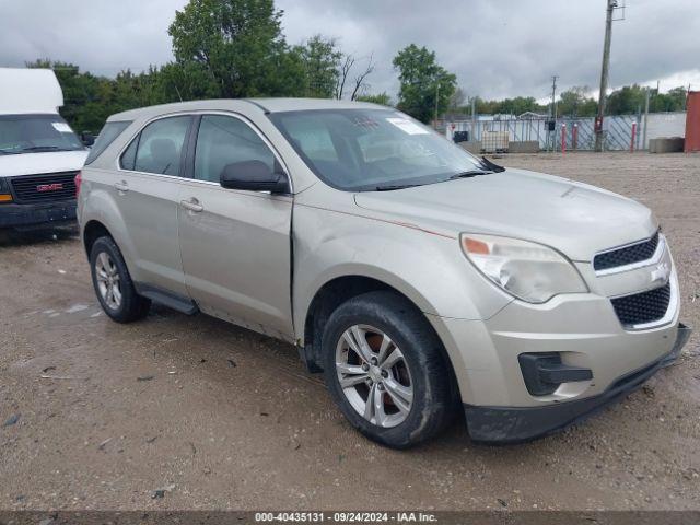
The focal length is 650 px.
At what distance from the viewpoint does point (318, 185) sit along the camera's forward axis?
361 centimetres

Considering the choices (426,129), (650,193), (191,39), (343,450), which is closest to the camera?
(343,450)

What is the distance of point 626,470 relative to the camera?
3098 millimetres

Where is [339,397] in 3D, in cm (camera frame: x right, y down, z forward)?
(-6, 73, 351)

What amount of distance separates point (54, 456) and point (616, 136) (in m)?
39.0

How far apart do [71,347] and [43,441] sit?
159cm

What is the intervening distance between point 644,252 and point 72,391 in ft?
11.7

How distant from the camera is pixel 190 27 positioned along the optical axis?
75.9 ft

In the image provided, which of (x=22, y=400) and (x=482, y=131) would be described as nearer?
(x=22, y=400)

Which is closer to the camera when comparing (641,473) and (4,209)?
(641,473)

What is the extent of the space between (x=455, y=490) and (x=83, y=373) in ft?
9.30

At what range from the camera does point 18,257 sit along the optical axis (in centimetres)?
893

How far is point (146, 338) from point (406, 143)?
2.62m

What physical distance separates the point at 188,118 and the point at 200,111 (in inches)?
5.2

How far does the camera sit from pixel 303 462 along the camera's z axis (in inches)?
130

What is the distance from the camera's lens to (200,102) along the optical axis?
15.4 feet

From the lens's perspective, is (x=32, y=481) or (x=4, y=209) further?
(x=4, y=209)

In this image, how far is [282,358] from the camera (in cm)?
469

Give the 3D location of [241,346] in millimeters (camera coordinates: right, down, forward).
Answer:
(-835, 642, 4969)

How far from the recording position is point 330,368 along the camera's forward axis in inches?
138

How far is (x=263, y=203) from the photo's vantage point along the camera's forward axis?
3.82 meters

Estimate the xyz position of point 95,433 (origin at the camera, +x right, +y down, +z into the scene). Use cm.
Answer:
(-144, 97, 367)

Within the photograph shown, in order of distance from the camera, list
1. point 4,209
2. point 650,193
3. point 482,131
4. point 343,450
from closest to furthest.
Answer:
1. point 343,450
2. point 4,209
3. point 650,193
4. point 482,131
